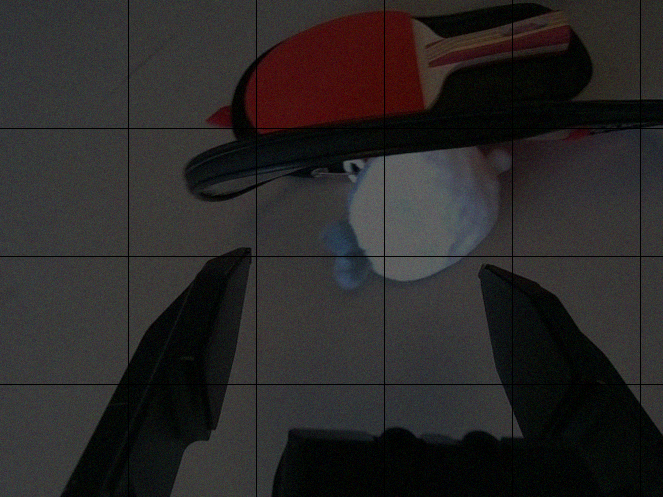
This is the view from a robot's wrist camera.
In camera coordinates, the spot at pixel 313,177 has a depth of 292 millimeters.
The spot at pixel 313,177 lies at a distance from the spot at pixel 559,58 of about 197 millimeters.
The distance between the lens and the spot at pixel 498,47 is 295 millimeters.
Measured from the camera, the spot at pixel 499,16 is 319 millimeters away.
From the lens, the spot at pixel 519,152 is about 281 millimeters away.
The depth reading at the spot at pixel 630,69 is 285 millimeters.
